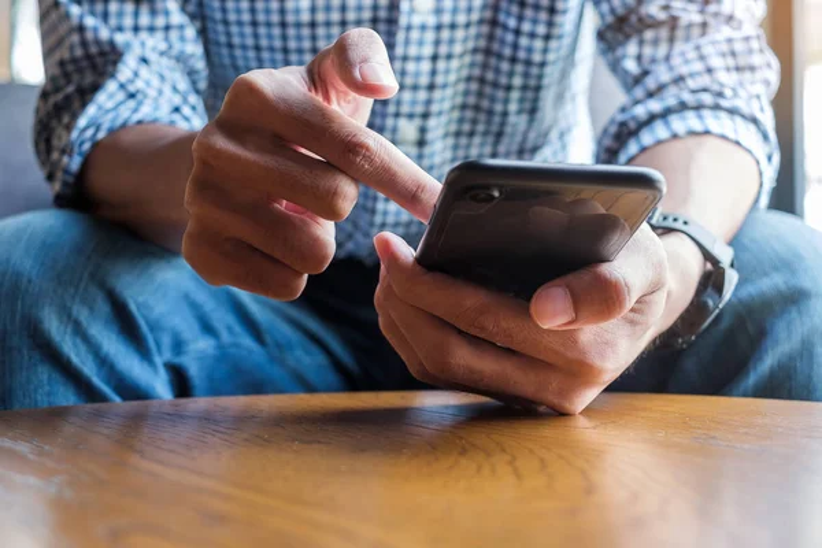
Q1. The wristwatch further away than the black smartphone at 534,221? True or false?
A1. True

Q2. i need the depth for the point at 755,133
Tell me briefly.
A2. 25.1 inches, roughly.

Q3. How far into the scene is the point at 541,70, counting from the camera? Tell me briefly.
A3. 27.4 inches, roughly.

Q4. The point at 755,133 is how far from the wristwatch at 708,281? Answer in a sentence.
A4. I'd say 5.3 inches.

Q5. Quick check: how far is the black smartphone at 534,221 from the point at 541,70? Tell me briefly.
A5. About 12.5 inches, straight-line.

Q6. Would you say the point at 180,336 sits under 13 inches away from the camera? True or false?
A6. False

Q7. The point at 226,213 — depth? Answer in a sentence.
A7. It's 18.4 inches away.

